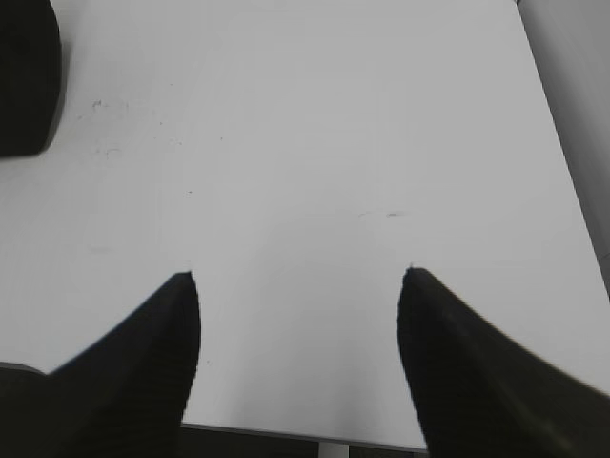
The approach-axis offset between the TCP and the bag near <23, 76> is 266mm.
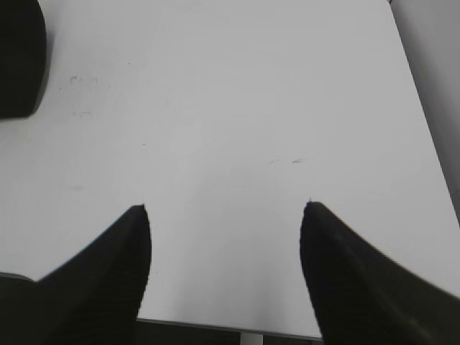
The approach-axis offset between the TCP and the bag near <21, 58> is 271mm.
